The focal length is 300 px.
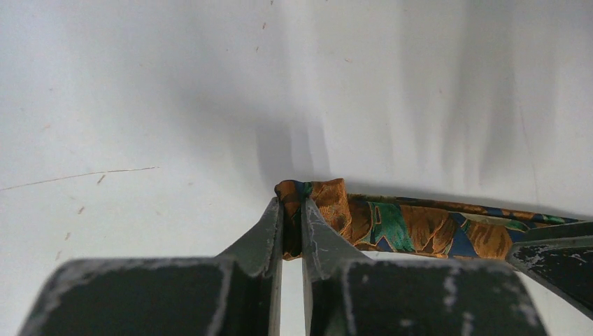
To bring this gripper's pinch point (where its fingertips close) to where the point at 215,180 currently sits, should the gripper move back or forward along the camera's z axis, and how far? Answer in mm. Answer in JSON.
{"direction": "forward", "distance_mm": 29}

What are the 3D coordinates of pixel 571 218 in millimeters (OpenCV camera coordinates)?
(223, 40, 243)

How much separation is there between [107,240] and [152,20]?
12.6 centimetres

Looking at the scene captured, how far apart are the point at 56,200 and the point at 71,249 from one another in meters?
0.03

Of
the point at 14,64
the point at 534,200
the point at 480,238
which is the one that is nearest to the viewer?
the point at 14,64

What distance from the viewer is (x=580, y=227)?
168 millimetres

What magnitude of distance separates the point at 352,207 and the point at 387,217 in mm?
25

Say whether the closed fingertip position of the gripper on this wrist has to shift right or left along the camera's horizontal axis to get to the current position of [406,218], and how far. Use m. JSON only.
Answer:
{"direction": "right", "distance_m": 0.073}

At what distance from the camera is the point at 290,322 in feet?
0.63

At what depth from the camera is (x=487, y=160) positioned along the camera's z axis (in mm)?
223

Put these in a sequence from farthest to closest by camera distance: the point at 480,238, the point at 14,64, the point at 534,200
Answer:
the point at 534,200 → the point at 480,238 → the point at 14,64

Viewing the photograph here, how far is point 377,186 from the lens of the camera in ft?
0.67

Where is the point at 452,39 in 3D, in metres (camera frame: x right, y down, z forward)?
(0.110, -0.092, 0.213)

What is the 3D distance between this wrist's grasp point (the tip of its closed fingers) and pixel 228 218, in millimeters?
52

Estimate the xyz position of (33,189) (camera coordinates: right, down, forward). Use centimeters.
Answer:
(-14.0, 1.1, 15.7)

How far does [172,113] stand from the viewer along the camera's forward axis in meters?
0.17

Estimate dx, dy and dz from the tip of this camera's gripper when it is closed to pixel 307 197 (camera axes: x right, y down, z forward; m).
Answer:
(0.007, -0.004, -0.007)

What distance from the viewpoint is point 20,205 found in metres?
0.16

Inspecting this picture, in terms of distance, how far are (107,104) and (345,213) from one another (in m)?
0.14

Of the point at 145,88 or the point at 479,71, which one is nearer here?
the point at 145,88

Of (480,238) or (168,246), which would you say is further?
(480,238)

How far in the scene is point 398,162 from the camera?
20.6 cm

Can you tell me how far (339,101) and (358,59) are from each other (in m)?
0.03

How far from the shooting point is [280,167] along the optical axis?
0.19m

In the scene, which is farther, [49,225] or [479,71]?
[479,71]

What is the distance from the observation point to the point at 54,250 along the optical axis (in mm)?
160

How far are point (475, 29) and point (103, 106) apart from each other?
0.822ft
